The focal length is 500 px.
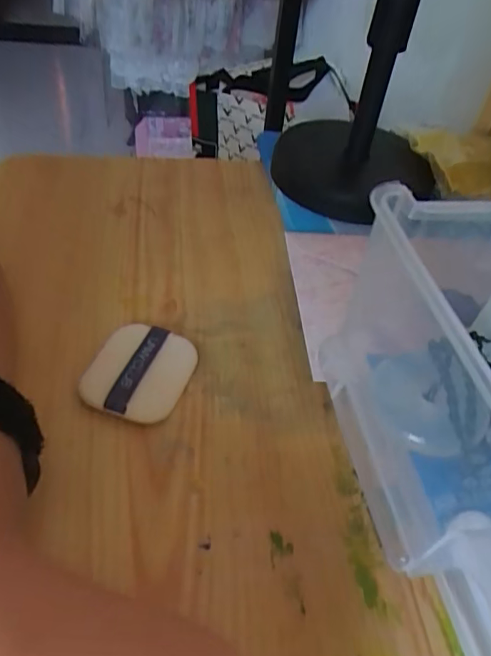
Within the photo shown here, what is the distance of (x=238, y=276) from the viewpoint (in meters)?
0.29

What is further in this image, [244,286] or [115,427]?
[244,286]

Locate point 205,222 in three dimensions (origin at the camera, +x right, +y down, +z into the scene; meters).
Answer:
(-0.026, -0.067, 0.318)

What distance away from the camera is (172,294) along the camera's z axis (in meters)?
0.27

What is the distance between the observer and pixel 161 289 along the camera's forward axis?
271 millimetres

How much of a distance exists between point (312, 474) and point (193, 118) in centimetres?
76.1

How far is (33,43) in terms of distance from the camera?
2.22m

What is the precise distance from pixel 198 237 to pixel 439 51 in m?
0.50

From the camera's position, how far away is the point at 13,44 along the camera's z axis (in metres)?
2.27

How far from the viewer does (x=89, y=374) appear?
22.2 cm

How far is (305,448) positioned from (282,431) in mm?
12

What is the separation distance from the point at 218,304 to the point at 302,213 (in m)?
0.09

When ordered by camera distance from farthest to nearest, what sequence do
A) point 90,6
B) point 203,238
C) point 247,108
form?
point 90,6 → point 247,108 → point 203,238

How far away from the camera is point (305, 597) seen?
170 mm

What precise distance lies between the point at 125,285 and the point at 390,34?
0.709ft

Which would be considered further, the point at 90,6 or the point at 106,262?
the point at 90,6

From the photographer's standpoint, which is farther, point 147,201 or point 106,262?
point 147,201

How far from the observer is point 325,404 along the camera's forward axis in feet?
0.75

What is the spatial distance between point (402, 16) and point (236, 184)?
0.14 metres

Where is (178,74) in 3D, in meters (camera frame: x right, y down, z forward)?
(-0.162, -0.615, 1.215)

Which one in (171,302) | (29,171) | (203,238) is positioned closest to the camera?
(171,302)

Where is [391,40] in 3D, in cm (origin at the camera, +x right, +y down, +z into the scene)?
(8.7, -17.1, 29.7)

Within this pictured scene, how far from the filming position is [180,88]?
4.245 feet
